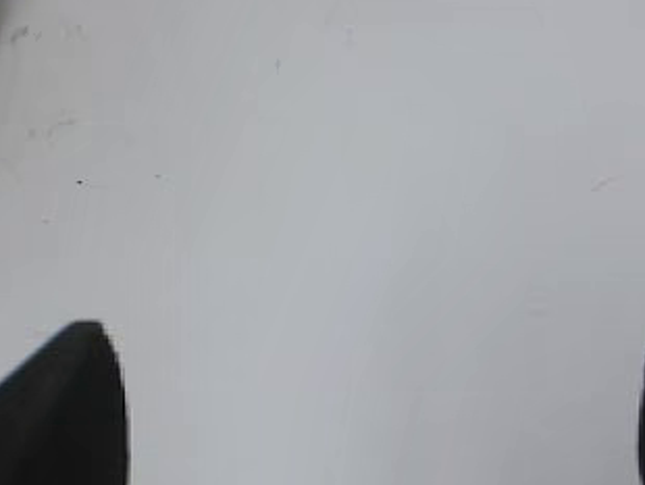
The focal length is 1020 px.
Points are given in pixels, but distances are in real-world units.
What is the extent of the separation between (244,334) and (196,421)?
1.42 inches

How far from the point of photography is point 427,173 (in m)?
0.411

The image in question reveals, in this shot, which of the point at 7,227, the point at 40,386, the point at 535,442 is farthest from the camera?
the point at 7,227

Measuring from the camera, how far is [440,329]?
1.228 feet

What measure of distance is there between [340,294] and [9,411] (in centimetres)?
28.9

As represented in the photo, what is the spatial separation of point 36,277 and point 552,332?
0.197 metres

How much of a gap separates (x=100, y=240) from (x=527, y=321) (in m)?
0.169

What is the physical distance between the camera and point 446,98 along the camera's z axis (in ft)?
1.410

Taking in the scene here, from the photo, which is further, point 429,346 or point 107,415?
point 429,346

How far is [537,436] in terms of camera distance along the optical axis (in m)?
0.351

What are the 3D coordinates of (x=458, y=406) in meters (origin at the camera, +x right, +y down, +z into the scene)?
(0.048, 0.058, 0.359)

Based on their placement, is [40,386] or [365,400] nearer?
[40,386]

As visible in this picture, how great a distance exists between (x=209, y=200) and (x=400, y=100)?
92mm

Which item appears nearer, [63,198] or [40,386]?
[40,386]

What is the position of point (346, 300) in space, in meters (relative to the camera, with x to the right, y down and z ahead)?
(0.009, 0.022, 0.384)

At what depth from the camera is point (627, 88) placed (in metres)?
0.423

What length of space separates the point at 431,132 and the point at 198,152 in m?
0.097

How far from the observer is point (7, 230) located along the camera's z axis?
16.37 inches

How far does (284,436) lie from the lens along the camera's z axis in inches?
14.17

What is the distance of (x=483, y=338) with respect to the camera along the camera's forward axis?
0.371 m

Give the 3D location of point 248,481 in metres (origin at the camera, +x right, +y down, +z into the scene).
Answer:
(-0.024, 0.080, 0.353)

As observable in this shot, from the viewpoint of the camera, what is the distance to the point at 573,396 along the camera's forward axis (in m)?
0.357

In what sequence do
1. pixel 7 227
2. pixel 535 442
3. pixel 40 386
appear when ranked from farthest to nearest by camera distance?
1. pixel 7 227
2. pixel 535 442
3. pixel 40 386
